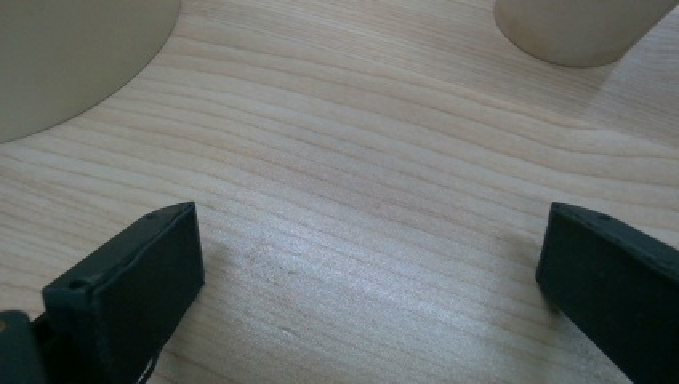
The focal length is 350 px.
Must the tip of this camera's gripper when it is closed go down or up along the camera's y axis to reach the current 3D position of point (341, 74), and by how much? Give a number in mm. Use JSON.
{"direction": "up", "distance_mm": 51}

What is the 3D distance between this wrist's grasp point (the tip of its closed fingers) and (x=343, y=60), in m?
0.062

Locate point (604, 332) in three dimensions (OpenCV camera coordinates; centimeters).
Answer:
(5.2, 2.7, 6.8)

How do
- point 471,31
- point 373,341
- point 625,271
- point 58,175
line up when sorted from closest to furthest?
point 625,271, point 373,341, point 58,175, point 471,31

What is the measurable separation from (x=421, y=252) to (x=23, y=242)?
0.388 ft

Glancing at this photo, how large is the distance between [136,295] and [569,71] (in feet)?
0.511

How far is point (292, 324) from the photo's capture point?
0.093m

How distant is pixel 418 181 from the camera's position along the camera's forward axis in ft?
0.363

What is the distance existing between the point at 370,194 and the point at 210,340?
61 mm

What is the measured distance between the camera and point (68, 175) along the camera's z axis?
11.3 centimetres

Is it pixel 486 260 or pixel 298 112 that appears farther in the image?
pixel 298 112

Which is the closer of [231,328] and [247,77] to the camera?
[231,328]

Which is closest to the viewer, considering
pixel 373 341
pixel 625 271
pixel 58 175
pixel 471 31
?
pixel 625 271

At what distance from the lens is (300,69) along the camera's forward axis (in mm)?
132

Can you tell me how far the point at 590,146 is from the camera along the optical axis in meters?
0.116

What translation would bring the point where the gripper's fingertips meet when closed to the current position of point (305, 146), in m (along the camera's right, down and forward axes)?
(-0.020, -0.022, 0.005)

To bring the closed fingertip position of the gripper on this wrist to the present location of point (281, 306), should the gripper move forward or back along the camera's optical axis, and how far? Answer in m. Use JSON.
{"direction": "back", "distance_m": 0.018}

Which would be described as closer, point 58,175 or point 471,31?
point 58,175

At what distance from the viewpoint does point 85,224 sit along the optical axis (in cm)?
10.5

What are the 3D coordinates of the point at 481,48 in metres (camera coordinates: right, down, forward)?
(0.056, -0.057, 0.137)

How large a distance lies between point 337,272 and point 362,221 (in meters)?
0.017

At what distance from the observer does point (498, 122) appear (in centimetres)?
12.1

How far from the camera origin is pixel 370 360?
0.088 m

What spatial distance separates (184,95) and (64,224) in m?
0.057

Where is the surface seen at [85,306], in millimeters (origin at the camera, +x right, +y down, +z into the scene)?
(-37, 17, 51)

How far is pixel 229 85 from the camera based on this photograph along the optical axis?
12.9cm

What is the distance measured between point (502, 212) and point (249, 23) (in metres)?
0.122
